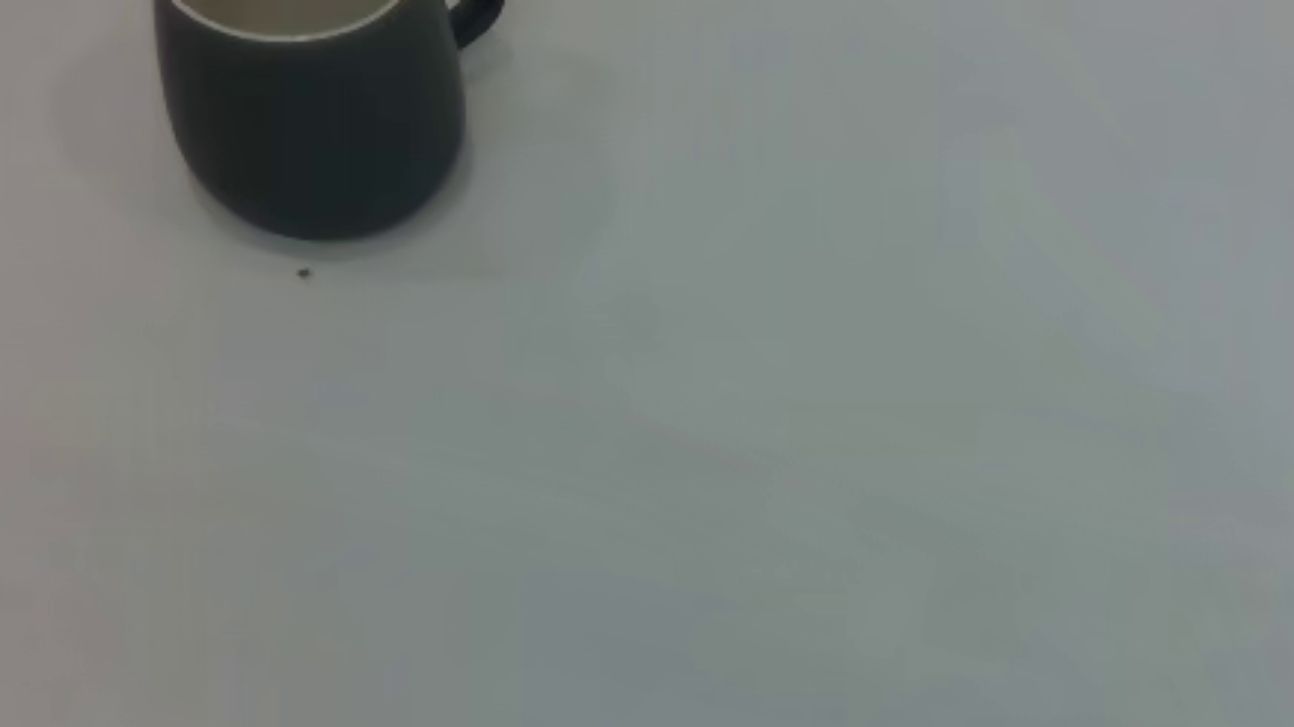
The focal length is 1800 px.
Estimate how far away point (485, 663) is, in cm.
52.1
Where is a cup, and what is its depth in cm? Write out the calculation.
Location: (310, 40)
Opposite edges: (158, 36), (458, 71)
Size in the image = sqrt((458 - 158)^2 + (71 - 36)^2) = 302 px
Actual size ≈ 9.2 cm
Distance = focal length * actual size / size in the image = 1800 * 9.2 / 302 = 54.8 cm
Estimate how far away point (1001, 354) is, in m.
0.588
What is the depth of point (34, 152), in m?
0.613
